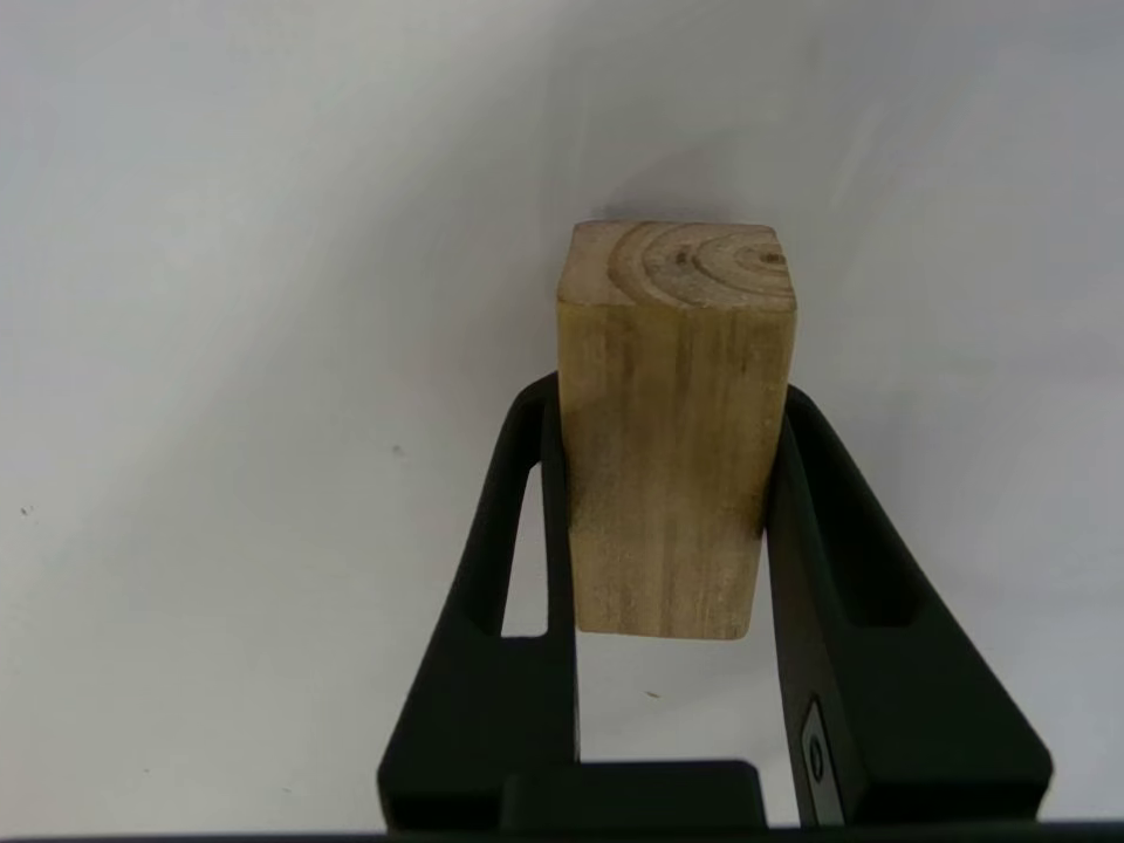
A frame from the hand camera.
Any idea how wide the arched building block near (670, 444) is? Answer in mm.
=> 29 millimetres
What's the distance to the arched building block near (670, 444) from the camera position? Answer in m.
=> 0.101 metres
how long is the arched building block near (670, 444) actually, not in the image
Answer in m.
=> 0.065 metres
